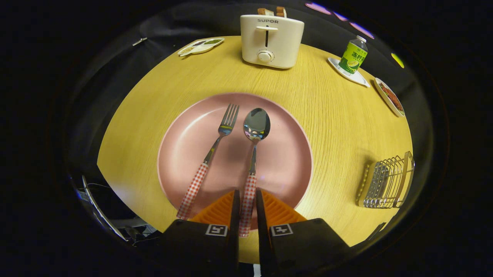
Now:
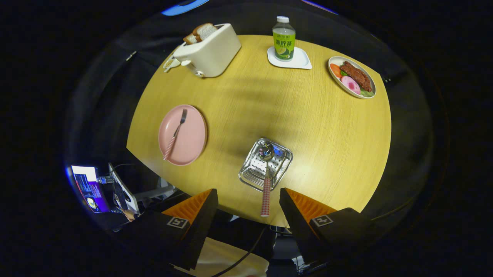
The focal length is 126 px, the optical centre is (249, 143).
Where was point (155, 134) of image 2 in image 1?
[148, 151]
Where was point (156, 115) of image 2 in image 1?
[154, 115]
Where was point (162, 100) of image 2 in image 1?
[172, 91]
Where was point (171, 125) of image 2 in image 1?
[195, 134]
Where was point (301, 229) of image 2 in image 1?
on the gripper
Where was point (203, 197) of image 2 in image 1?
on the gripper
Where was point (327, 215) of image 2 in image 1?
on the gripper
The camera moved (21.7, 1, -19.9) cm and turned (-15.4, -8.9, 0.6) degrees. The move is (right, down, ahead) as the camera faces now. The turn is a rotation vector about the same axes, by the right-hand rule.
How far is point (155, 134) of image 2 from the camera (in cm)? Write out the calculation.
Match in image 1: (148, 151)
Lens distortion: too large to triangulate
Depth ≈ 40.6 cm
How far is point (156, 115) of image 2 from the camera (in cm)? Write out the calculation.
Match in image 1: (154, 115)
Lens distortion: too large to triangulate
Depth ≈ 41.2 cm
